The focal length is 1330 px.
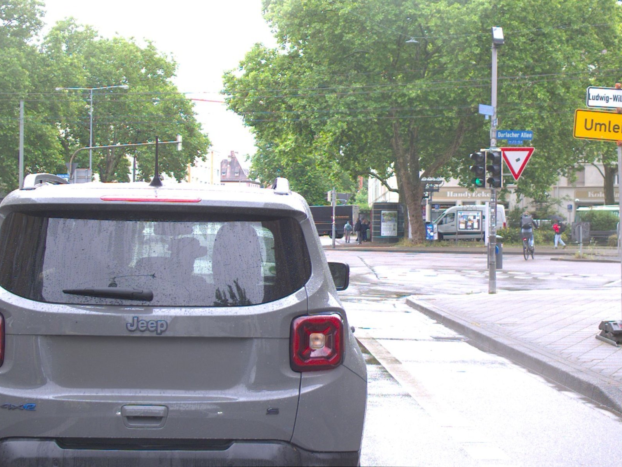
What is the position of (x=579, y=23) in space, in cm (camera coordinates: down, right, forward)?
(-1124, 1445, 7185)

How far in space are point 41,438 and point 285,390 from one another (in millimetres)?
921

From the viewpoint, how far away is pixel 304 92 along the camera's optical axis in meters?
72.5

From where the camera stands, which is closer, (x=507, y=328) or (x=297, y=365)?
(x=297, y=365)

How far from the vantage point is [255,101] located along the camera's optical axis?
7363cm

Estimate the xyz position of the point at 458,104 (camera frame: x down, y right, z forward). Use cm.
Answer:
(-675, 777, 7025)

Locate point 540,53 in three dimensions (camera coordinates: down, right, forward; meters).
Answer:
(-9.20, 11.85, 68.66)

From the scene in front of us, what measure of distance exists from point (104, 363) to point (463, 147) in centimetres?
7250

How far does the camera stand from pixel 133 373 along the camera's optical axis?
16.4ft

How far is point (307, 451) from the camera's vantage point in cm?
499

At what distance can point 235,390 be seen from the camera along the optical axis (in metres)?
4.98

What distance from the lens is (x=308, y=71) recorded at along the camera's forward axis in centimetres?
7397

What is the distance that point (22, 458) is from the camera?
4.98 meters

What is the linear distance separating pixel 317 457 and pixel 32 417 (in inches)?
42.0

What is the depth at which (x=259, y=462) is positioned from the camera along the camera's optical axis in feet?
15.8

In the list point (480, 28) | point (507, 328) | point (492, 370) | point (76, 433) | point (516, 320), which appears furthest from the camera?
point (480, 28)

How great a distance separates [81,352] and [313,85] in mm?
67848

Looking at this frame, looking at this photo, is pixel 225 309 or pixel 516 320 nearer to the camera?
pixel 225 309

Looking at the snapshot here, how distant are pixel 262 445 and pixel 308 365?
0.36 meters

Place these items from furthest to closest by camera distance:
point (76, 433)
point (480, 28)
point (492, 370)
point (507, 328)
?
1. point (480, 28)
2. point (507, 328)
3. point (492, 370)
4. point (76, 433)

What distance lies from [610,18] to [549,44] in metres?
5.00

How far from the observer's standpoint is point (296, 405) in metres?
5.02
